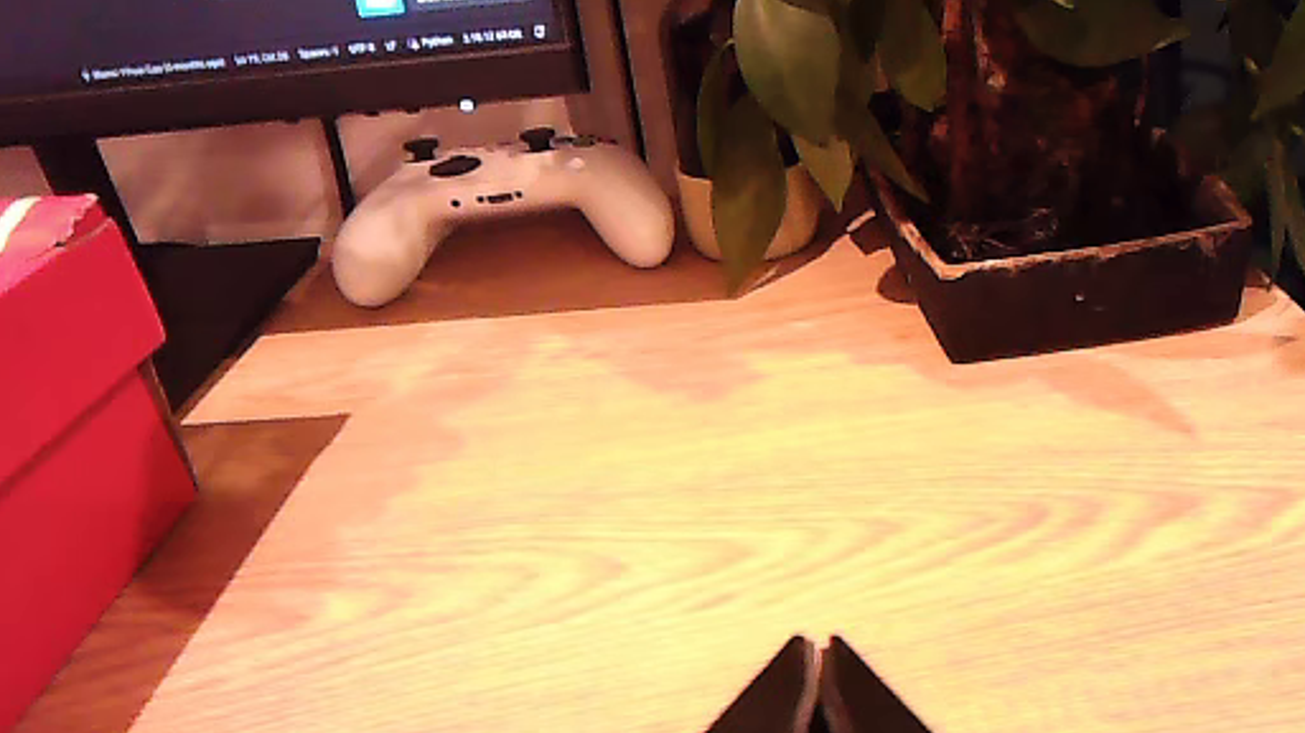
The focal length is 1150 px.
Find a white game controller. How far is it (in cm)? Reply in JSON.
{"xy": [395, 227], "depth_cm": 54.0}
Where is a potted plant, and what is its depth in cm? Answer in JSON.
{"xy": [945, 31], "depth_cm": 43.5}
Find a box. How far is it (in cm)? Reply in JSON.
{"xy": [80, 469], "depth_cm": 35.4}
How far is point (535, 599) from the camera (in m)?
0.349
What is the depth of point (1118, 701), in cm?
29.3
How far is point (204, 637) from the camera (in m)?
0.351
